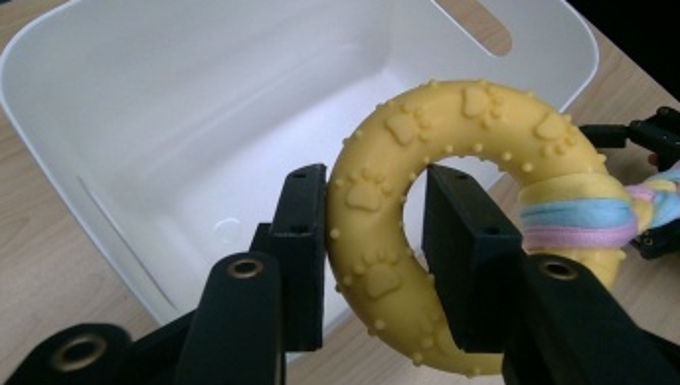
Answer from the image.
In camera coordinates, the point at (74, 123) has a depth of 222mm.
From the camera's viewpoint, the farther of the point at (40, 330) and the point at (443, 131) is the point at (40, 330).
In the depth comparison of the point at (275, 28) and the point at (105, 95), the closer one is the point at (105, 95).
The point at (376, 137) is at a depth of 91mm.
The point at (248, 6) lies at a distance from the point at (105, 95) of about 102mm.
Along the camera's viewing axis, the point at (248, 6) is 268mm out.
